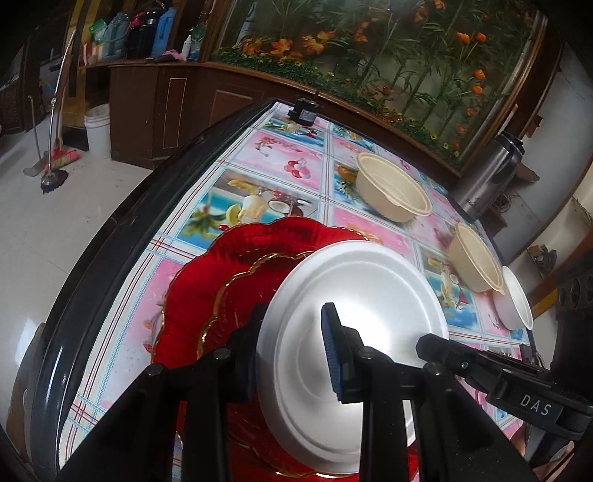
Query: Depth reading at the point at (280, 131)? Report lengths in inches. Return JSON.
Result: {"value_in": 15.6}
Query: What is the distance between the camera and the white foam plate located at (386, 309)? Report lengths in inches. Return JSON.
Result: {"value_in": 5.8}
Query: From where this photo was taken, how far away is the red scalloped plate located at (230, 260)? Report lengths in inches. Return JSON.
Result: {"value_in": 5.6}
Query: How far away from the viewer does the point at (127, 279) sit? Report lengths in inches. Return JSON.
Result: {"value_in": 5.3}
